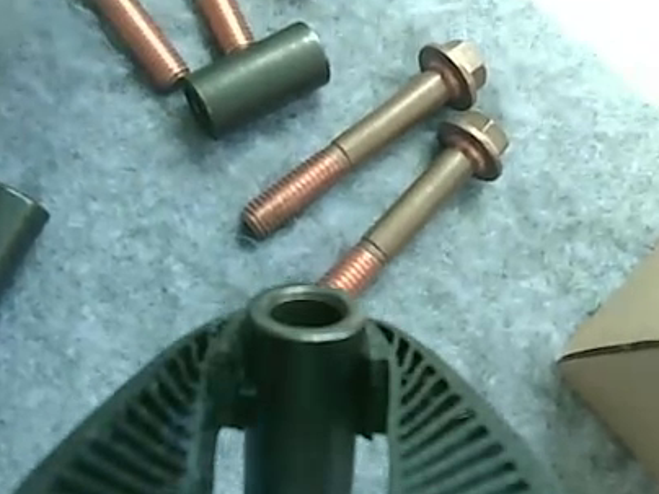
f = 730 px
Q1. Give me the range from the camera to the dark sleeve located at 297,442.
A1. about 0.114m

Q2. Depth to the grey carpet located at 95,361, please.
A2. about 0.170m

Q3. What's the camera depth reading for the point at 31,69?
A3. about 0.183m

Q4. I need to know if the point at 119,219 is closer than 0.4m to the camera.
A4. yes

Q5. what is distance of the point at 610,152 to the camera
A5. about 0.206m

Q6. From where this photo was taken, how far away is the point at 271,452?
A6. about 0.116m

